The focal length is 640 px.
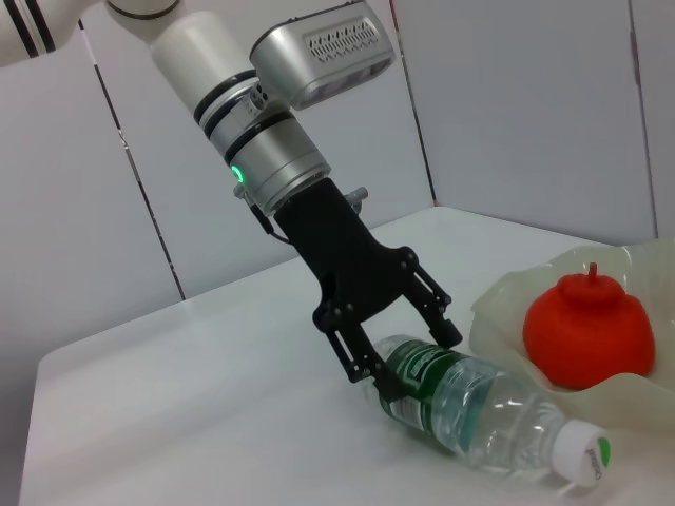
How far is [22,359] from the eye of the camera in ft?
2.768

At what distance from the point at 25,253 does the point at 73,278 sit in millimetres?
64

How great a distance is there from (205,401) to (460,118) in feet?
1.642

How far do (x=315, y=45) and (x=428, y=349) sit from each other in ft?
0.687

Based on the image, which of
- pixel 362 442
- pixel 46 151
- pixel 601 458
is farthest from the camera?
pixel 46 151

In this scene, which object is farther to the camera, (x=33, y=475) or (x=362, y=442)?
(x=33, y=475)

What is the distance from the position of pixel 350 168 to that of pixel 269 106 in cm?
55.1

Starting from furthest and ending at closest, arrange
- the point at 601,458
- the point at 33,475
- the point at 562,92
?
the point at 562,92
the point at 33,475
the point at 601,458

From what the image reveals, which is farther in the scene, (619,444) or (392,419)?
(392,419)

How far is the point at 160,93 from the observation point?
0.821 metres

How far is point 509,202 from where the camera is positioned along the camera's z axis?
0.824 metres

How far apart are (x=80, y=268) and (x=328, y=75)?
60.8cm

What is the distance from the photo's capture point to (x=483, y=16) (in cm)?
73.5

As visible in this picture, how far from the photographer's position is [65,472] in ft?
1.751

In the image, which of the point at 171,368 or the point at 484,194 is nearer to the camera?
the point at 171,368

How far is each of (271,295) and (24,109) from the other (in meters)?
0.371

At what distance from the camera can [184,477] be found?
0.483 m

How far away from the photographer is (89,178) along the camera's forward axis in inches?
32.29

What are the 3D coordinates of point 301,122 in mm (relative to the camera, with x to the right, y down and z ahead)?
(-61, -184, 892)

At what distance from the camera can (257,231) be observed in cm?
91.7

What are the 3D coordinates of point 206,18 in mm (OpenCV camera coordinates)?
(-86, -147, 400)

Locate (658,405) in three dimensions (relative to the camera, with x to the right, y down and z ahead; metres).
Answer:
(0.176, 0.084, 0.361)

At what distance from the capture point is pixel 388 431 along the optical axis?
1.530ft
